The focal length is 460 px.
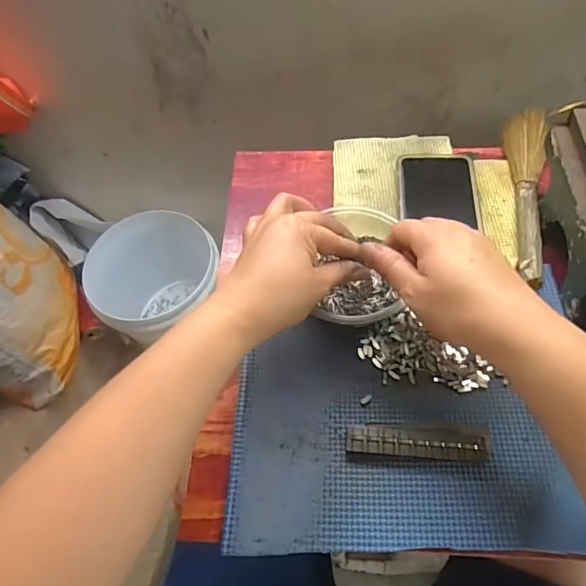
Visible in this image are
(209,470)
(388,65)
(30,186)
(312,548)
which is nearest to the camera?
(312,548)

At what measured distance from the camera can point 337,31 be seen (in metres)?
0.631

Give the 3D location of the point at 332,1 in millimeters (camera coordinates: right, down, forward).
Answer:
(52, -384, 608)

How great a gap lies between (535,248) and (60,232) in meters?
0.939

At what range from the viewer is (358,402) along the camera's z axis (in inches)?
14.44

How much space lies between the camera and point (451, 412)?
1.170 feet

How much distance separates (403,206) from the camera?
0.457 m

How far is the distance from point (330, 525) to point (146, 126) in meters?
0.744

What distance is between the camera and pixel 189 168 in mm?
894

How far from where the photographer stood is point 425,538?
0.318 metres

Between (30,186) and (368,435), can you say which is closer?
(368,435)

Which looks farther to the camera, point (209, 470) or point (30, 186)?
point (30, 186)

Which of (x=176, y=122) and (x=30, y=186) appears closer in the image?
(x=176, y=122)

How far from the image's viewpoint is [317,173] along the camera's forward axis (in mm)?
516

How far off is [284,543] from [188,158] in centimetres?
72.4

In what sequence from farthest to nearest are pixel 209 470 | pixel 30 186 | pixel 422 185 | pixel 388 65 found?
pixel 30 186 → pixel 388 65 → pixel 422 185 → pixel 209 470

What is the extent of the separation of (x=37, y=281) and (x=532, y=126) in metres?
0.832

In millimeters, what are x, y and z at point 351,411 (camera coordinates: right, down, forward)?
(46, 93, 363)

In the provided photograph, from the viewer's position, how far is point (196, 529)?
0.336 metres

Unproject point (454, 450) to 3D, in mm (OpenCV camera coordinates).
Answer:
(117, 114, 334)

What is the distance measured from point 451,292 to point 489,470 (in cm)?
15.2

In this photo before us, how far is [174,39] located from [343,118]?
267 mm

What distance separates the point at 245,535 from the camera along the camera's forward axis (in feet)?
1.068
